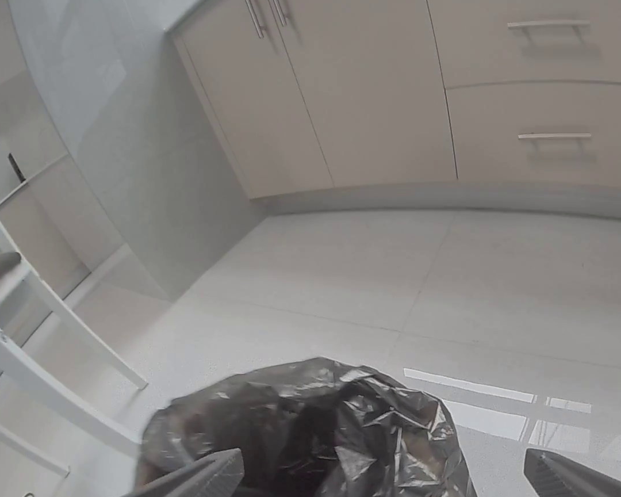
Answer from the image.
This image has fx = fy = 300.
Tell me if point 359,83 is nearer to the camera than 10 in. Nope.
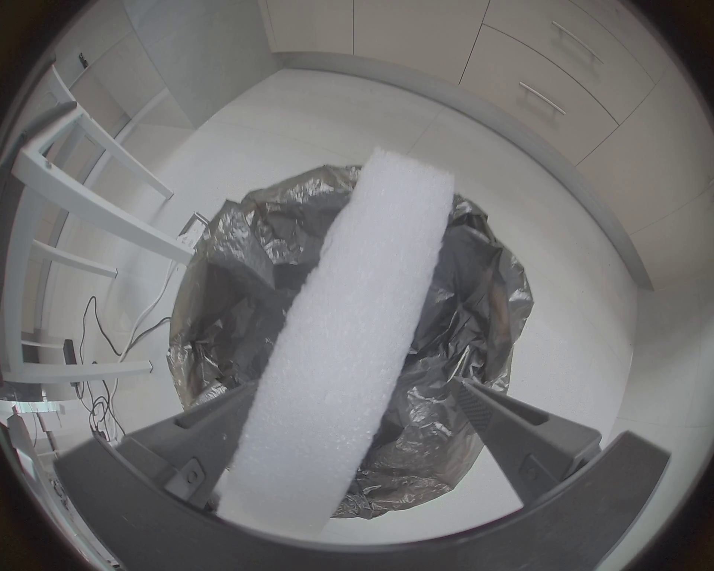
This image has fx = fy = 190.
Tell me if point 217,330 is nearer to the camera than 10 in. Yep.
